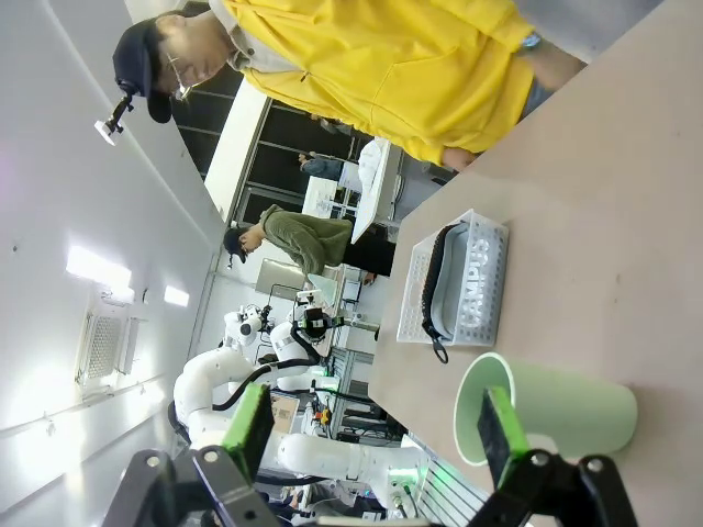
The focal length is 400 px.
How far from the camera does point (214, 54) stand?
0.65 m

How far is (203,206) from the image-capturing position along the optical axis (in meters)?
4.65

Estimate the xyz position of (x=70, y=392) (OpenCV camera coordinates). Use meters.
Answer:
(-1.967, 0.839, 2.200)

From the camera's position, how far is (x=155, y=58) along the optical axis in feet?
1.95

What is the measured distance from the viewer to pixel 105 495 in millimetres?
2752

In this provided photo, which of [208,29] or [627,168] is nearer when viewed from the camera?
[627,168]

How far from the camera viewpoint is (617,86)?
0.37 meters

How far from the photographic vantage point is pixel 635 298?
31.7 cm

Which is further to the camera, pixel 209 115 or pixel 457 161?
pixel 209 115

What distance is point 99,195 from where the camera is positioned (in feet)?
7.50

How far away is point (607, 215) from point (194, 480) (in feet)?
1.49

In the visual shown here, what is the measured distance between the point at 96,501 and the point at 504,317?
3.71m

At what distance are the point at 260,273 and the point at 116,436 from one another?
2.90m

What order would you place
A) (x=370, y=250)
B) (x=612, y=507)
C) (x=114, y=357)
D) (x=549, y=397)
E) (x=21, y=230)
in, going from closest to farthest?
(x=612, y=507)
(x=549, y=397)
(x=21, y=230)
(x=370, y=250)
(x=114, y=357)

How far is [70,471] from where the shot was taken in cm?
218.5

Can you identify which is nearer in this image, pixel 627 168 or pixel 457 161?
pixel 627 168

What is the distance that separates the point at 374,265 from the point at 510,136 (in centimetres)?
187.8

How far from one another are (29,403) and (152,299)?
1.98 metres

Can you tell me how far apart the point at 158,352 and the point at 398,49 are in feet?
13.88

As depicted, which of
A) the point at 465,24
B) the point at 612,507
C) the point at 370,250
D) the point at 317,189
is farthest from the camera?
the point at 317,189

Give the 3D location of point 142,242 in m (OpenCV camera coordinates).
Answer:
(-1.845, -0.269, 3.156)

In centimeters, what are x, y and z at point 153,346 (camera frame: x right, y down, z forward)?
(-210.0, 77.9, 379.2)

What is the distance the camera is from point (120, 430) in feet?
10.26
